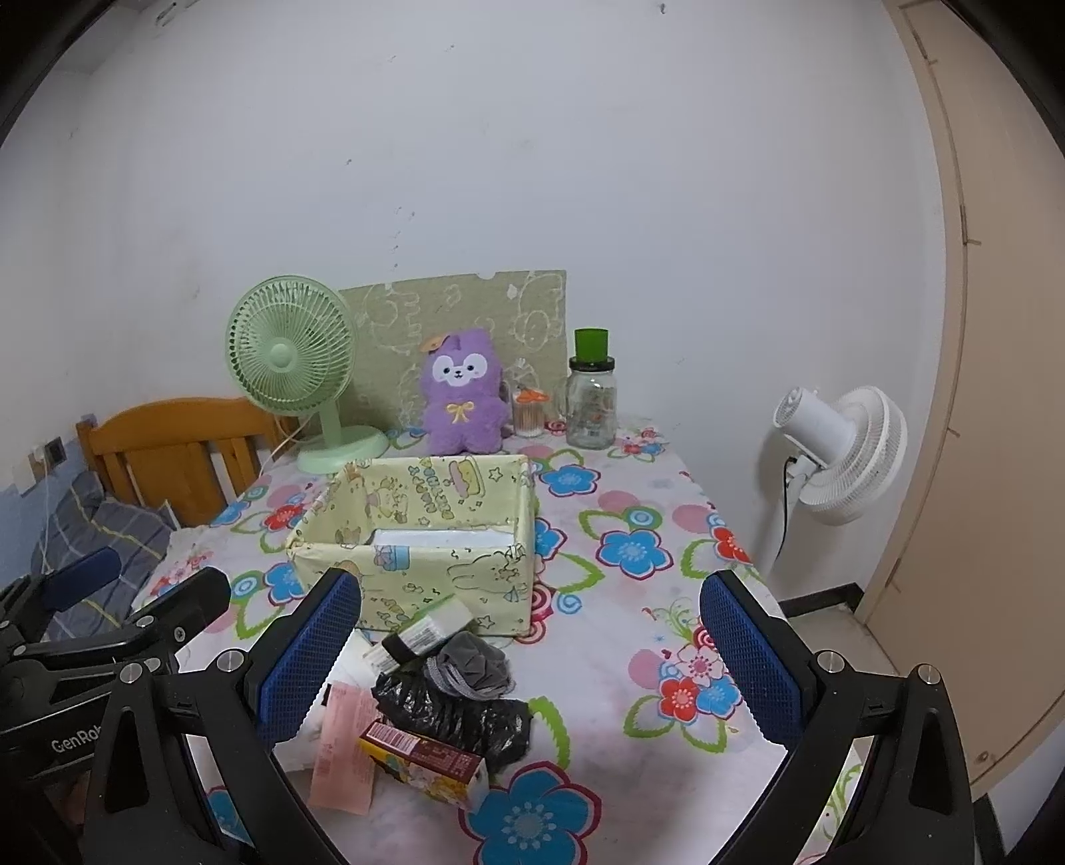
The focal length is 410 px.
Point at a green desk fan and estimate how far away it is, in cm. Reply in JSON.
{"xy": [290, 335], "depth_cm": 48.2}
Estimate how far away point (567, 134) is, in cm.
55.5
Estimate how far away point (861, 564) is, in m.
1.008
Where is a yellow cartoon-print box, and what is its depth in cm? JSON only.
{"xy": [464, 512], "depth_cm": 42.7}
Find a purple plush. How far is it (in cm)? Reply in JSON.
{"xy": [464, 416], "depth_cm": 63.1}
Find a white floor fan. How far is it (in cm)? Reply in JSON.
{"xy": [852, 442], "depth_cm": 58.4}
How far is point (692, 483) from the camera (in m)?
0.538
